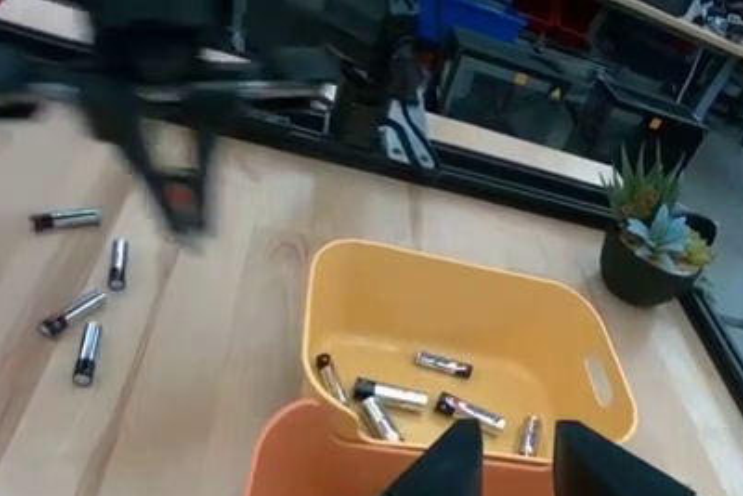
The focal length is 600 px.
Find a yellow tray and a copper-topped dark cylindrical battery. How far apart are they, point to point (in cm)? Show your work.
Yellow tray: pixel (398, 301), depth ≈ 42.1 cm
Copper-topped dark cylindrical battery: pixel (77, 218), depth ≈ 41.7 cm
Difference in the image plane ≈ 23.3 cm
Depth difference = 42.1 - 41.7 = 0.4 cm
Distance = √(difference in the image plane² + depth difference²) = √(23.3² + 0.4²) = 23.3 cm
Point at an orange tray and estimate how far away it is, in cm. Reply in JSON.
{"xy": [320, 476], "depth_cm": 31.3}
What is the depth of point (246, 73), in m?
0.330
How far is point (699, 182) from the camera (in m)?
3.310
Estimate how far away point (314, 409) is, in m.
0.290
